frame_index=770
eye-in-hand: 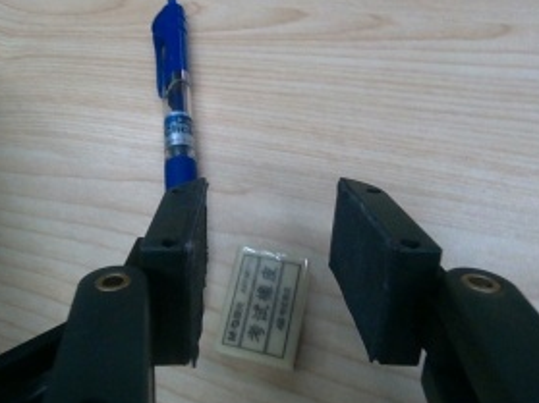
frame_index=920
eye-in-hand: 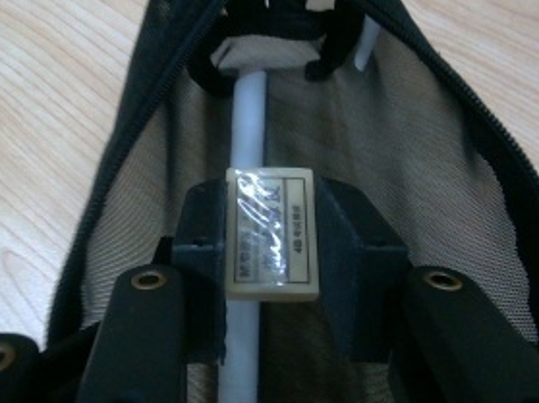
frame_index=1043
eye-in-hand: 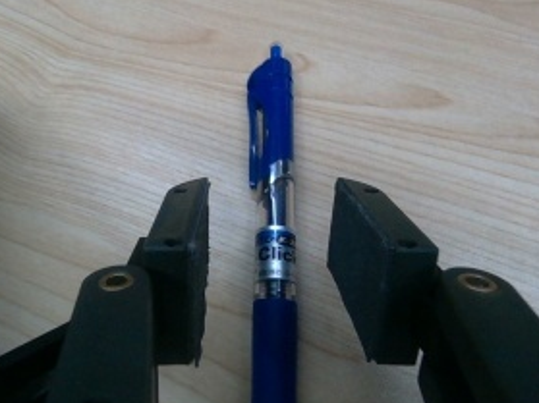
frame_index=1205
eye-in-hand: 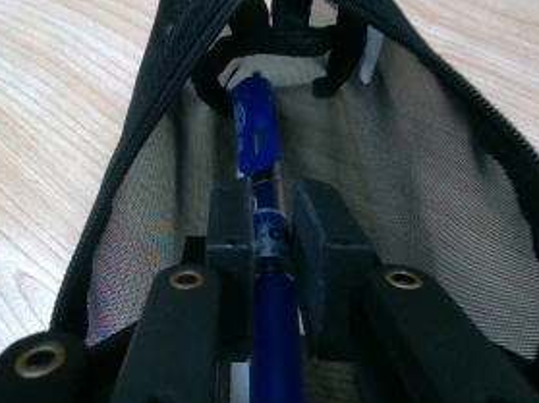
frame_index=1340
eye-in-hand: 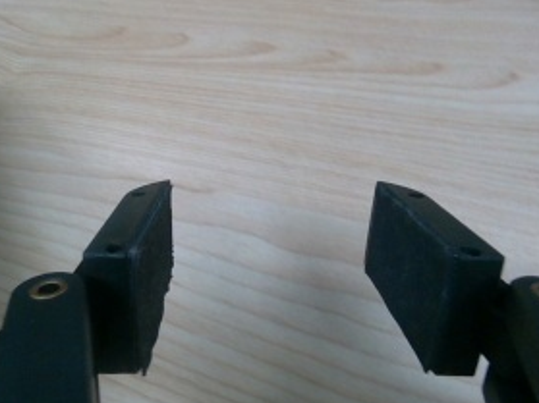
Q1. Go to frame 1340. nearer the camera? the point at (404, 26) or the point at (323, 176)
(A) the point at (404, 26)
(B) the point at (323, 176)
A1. (B)

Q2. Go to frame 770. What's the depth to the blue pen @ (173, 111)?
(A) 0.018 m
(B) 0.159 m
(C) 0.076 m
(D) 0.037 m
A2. (B)

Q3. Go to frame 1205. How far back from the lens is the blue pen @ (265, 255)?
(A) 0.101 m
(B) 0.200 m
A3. (A)

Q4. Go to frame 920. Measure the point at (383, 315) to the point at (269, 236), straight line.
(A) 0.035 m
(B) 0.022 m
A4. (A)

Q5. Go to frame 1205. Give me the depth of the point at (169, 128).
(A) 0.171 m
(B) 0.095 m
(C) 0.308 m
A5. (A)

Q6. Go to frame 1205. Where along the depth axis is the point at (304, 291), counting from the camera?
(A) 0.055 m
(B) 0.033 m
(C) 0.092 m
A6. (C)

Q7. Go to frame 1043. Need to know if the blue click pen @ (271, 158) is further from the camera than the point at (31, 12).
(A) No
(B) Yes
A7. (A)

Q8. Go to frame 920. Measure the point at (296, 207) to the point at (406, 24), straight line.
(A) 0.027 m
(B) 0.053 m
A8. (B)

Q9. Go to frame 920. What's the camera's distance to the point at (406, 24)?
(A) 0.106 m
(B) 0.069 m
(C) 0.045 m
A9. (A)

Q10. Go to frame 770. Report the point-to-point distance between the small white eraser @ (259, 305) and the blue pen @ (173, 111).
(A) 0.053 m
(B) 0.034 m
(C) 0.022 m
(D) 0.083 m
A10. (D)

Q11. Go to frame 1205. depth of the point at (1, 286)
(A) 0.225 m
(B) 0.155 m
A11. (B)

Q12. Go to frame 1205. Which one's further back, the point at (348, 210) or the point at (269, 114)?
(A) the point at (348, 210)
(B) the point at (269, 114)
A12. (B)

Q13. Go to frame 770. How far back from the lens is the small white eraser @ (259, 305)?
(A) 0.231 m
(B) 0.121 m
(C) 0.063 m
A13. (B)

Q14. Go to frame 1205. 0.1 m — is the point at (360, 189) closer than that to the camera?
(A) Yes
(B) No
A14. (B)

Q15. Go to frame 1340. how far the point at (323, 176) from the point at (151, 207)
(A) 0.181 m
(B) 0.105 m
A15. (B)

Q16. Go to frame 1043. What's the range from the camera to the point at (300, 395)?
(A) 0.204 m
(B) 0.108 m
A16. (B)

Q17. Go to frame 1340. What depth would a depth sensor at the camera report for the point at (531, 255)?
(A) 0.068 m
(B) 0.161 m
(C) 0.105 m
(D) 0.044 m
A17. (B)

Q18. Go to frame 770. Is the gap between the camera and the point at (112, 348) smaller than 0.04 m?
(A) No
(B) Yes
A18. (A)

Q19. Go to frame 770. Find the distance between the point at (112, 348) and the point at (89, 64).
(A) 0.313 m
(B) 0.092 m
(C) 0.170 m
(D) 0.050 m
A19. (C)

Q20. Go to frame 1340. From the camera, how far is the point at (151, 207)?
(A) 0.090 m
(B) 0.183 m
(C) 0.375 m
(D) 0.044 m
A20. (A)

